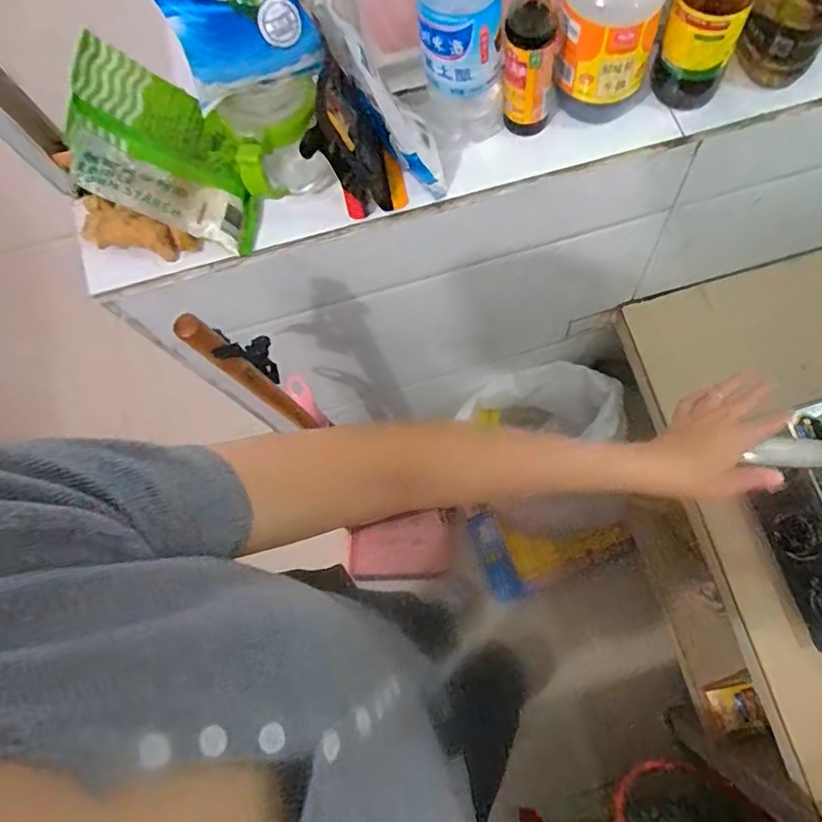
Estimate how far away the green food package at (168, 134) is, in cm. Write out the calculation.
Endpoints: (67, 102), (261, 216)
Physical size: about 19.3 cm
Apparent size = sqrt((261 - 67)^2 + (216 - 102)^2) = 225 px
Focal length: about 570 px
Distance from the camera = focal length * physical size / apparent size = 570 * 19.3 / 225 = 48.9 cm
